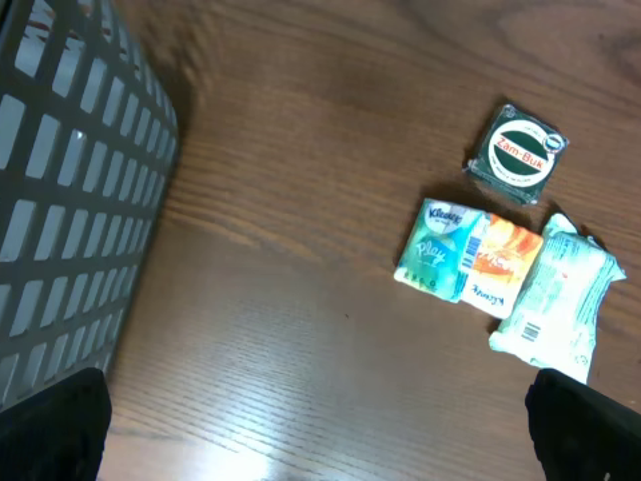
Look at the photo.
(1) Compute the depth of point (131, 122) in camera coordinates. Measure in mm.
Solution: 266 millimeters.
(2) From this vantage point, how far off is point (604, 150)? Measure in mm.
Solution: 385 millimeters.
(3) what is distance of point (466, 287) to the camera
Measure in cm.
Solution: 35.2 centimeters.
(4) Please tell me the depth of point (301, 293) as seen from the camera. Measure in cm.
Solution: 38.2 centimeters.
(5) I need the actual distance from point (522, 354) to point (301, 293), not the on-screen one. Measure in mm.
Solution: 191 millimeters.
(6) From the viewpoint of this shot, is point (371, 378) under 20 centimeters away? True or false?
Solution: False.
